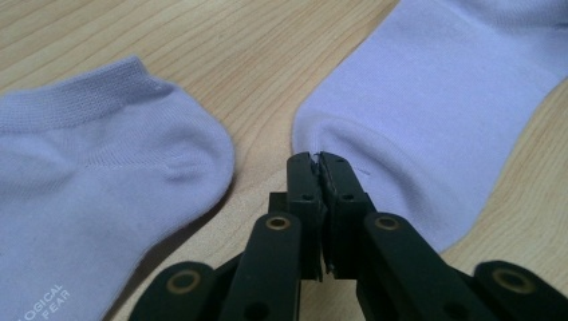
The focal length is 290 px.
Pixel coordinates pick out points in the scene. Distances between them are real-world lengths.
Input: I want to know how far pixel (399,36) is from pixel (461,238).
Output: 9.5 centimeters
Input: What depth does the camera see pixel (73,141) at?
Output: 10.7 centimeters
Input: How far away does pixel (399,36) sit from the point where this was shot?
Output: 13.8 centimeters
Input: Estimate, in the real 3D scene, the distance from pixel (361,170) to pixel (410,242).
Output: 4.1 centimeters
Input: Which is more close to camera, pixel (461,238) or pixel (410,242)?
Output: Pixel (410,242)
Input: Pixel (369,294) is less than 11 centimeters from camera, true?
Output: Yep
Input: Calculate the distance from pixel (73,141) to pixel (464,256).
Output: 14.6 centimeters
Input: Can you tell how far pixel (464,256) is from the camera?
Output: 9.8 centimeters
